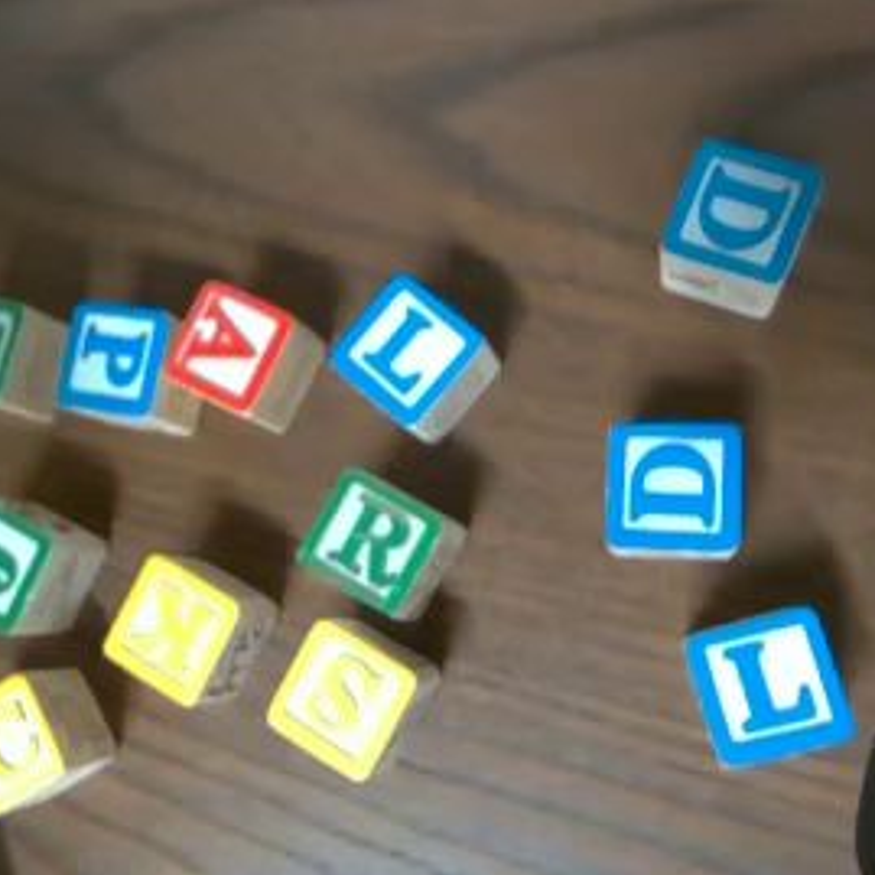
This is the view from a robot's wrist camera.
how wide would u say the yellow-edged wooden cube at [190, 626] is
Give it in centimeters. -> 3.7 cm.
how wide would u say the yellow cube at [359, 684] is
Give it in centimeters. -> 3.1 cm.
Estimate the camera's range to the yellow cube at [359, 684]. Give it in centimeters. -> 26.2 cm.
